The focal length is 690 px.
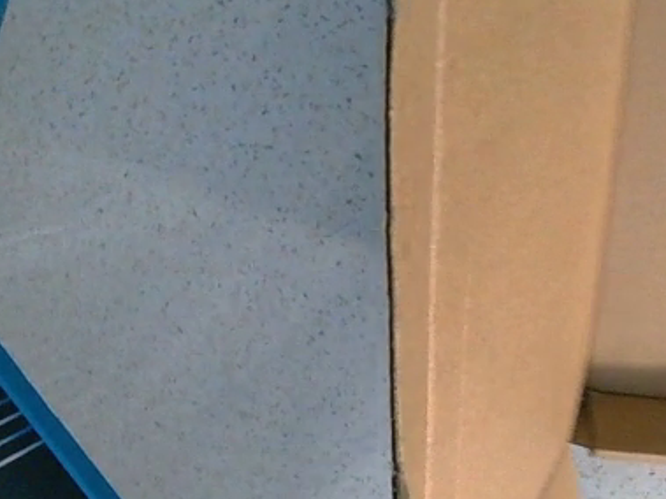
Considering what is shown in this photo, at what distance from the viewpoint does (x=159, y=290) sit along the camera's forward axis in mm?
512

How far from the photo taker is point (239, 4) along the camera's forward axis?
40.0 cm

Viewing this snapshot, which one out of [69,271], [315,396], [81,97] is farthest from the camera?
[69,271]

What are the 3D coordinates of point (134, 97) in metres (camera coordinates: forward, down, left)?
(0.470, -0.098, 0.128)

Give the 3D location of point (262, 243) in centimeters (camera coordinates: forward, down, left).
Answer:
(44.0, -0.3, 4.3)

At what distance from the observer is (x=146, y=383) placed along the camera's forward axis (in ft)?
1.82

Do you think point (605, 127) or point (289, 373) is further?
point (289, 373)

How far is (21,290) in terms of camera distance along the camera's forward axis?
0.62 meters

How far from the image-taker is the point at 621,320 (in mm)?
275

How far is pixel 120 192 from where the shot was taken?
505mm

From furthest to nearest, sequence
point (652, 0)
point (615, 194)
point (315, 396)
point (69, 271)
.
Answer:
point (69, 271) > point (315, 396) > point (615, 194) > point (652, 0)

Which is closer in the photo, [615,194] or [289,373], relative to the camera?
[615,194]

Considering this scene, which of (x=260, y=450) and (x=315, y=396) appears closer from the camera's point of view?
(x=315, y=396)

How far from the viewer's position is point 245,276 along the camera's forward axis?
0.46 metres

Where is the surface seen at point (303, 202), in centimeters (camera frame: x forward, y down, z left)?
(41.2, -2.7, 1.7)

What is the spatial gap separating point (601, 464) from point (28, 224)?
0.47 meters

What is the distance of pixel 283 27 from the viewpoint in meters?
0.39

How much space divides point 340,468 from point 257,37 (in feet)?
0.91

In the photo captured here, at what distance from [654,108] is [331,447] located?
11.95 inches

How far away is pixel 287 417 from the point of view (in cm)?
47.3

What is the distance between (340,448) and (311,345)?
7.5 centimetres

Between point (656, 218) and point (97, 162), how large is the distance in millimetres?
388

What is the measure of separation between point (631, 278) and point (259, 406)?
296 mm
